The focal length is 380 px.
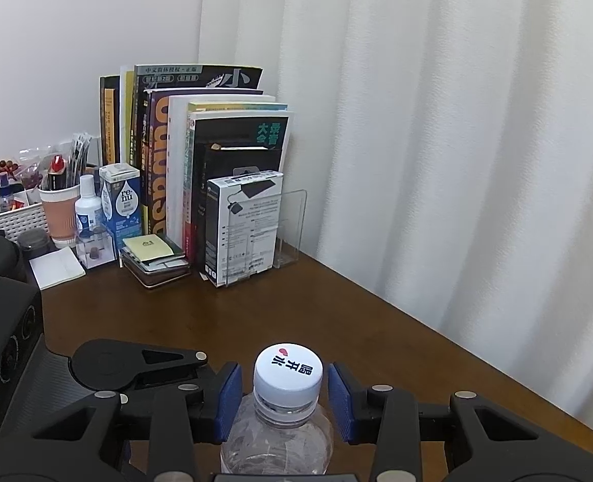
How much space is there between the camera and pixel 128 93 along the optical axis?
0.513 metres

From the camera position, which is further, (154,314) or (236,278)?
(236,278)

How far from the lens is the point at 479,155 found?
0.437 m

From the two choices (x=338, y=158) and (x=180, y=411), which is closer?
(x=180, y=411)

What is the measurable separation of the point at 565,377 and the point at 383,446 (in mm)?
502

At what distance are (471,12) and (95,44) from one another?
2.244 ft

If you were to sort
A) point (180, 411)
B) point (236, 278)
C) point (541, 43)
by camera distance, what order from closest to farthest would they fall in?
point (180, 411) < point (541, 43) < point (236, 278)

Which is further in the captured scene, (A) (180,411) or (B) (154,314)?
(B) (154,314)

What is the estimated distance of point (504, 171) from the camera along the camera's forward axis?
0.418 metres

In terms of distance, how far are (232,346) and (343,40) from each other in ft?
1.532

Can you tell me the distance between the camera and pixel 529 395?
0.388 m

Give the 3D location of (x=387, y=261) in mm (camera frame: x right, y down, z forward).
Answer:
(140, 30, 581)

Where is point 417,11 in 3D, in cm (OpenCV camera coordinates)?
(16.5, -31.5, 43.5)

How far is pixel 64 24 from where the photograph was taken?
0.570 meters

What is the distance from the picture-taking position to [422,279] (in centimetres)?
53.3

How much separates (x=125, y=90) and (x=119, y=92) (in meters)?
0.016

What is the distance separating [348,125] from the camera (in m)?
0.544

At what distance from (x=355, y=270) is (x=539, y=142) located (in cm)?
34.8

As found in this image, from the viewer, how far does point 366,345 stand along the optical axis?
0.457 meters

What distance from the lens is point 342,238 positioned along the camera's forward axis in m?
0.607

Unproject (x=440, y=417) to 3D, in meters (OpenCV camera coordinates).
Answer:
(0.036, 0.043, 0.083)

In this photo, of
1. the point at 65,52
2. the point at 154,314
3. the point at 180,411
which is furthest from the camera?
the point at 65,52

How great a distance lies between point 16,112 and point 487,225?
837mm
